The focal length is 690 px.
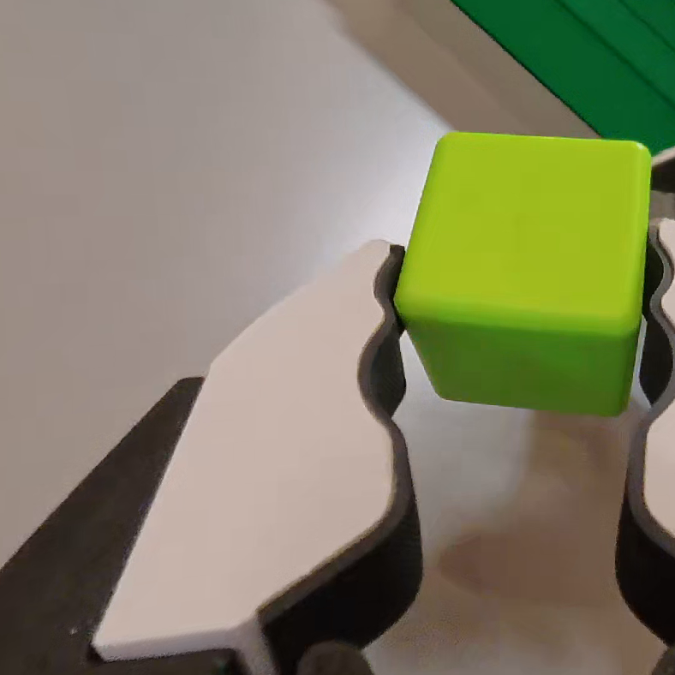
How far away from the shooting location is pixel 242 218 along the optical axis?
0.836ft

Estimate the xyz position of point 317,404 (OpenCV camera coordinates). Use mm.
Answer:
(-1, 8, 92)

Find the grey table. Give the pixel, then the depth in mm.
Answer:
[13,97], 248 mm

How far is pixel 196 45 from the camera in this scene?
0.304m

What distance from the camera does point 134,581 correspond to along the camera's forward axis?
0.076 meters

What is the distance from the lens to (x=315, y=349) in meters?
0.102

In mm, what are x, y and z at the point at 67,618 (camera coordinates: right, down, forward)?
(-23, 25, 74)

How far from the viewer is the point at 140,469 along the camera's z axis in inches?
3.48

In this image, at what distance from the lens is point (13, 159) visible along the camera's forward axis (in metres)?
0.233

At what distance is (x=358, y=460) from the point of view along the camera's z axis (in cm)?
8.3

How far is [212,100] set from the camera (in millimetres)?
287
